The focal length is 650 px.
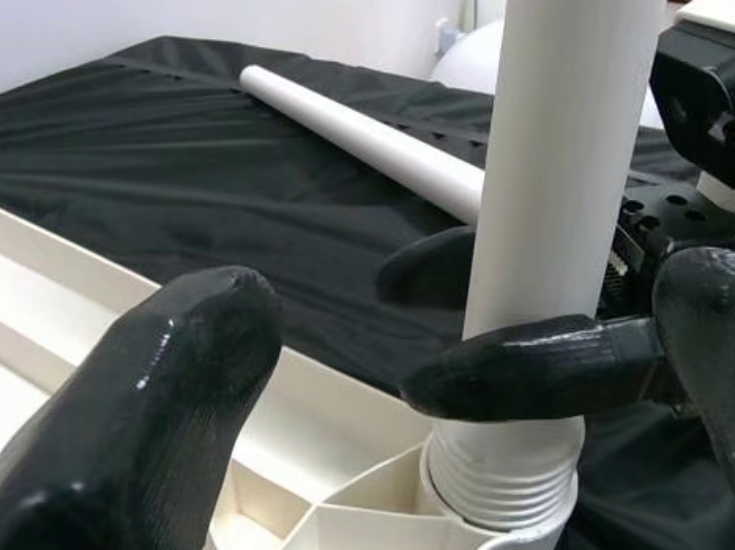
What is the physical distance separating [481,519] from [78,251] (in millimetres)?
248

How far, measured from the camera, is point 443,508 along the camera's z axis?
8.22 inches

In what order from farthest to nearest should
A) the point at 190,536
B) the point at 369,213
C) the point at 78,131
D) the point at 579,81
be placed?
the point at 78,131 → the point at 369,213 → the point at 579,81 → the point at 190,536

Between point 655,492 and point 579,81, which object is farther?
point 655,492

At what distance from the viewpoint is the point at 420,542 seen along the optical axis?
0.681ft

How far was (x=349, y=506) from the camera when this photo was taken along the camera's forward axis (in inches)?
8.46

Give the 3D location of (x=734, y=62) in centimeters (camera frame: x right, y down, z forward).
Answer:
(9.8, -5.7, 16.1)

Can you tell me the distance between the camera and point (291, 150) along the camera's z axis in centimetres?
52.9

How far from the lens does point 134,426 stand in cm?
6.3

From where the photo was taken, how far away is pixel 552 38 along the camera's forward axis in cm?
12.8

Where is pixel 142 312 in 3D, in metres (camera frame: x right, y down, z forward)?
(-0.027, 0.004, 0.078)

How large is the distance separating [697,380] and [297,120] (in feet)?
1.644

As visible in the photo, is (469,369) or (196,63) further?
(196,63)

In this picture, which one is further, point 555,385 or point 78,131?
point 78,131

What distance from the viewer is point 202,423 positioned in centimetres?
7.5

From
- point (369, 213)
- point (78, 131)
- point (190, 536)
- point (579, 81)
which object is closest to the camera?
point (190, 536)

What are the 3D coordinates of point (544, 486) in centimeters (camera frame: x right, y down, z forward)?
(5.4, 6.4, 19.5)

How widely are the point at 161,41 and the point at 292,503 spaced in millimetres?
655

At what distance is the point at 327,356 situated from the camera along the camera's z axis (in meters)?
0.326

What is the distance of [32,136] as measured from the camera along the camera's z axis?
55.7 centimetres

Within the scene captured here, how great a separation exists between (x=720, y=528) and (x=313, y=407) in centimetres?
16.2

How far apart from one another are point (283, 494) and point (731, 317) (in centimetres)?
17.4

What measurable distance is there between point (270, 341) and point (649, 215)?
5.93 inches
